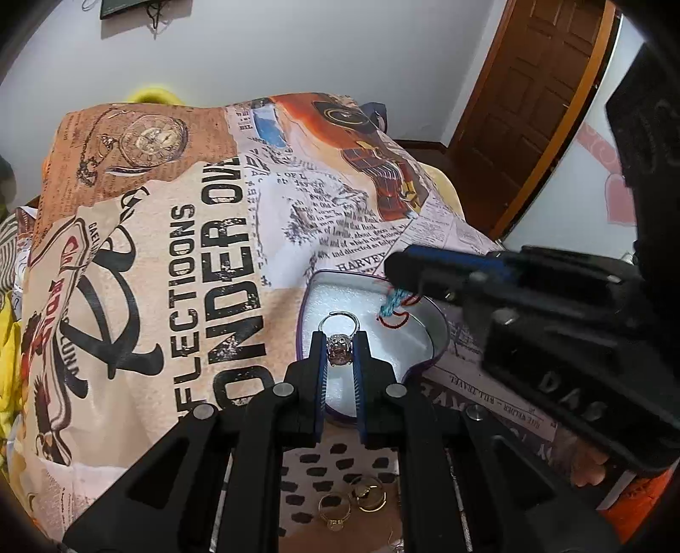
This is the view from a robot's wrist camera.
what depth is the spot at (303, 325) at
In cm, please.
The depth is 15.3cm.

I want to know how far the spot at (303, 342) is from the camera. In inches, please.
The camera is 5.7in from the spot at (303, 342).

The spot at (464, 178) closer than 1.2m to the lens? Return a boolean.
False

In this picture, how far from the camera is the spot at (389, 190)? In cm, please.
Estimated at 33.3cm.

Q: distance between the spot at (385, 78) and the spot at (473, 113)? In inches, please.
I'd say 31.5in.

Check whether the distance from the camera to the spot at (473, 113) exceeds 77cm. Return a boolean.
True

